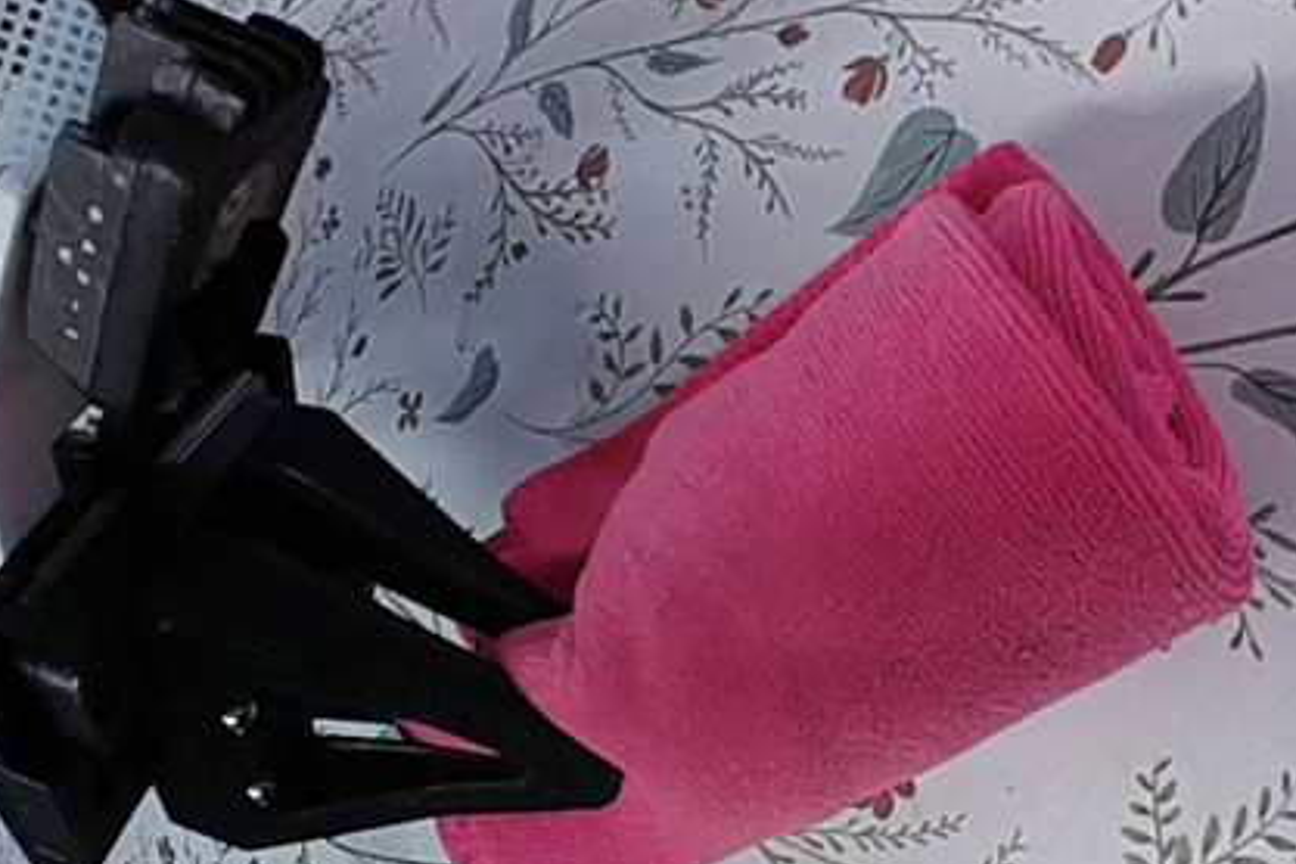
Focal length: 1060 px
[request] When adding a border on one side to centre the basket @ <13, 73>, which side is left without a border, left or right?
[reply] right
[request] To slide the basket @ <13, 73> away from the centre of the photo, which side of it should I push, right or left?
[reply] right
